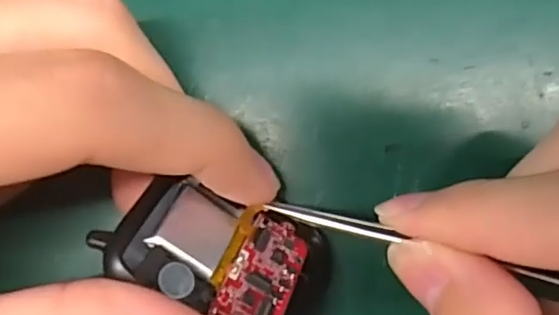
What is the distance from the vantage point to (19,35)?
0.346 ft

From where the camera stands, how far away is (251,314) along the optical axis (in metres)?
0.119

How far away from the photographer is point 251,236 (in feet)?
0.425

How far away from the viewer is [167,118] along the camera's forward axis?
102 millimetres

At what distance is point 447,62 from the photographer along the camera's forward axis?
298 millimetres

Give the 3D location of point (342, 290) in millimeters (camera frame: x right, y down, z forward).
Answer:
(16, 33, 142)

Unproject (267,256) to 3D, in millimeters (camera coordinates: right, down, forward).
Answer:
(-2, 22, 129)

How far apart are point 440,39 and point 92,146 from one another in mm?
246

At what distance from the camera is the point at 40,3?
10.6cm

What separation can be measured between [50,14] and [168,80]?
2.7 centimetres

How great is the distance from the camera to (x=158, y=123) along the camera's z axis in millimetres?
100

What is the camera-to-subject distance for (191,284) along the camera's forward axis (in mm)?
114

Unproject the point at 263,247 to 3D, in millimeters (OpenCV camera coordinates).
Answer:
(-3, 20, 130)

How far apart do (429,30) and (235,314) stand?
0.751 ft

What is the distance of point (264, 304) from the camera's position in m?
0.121
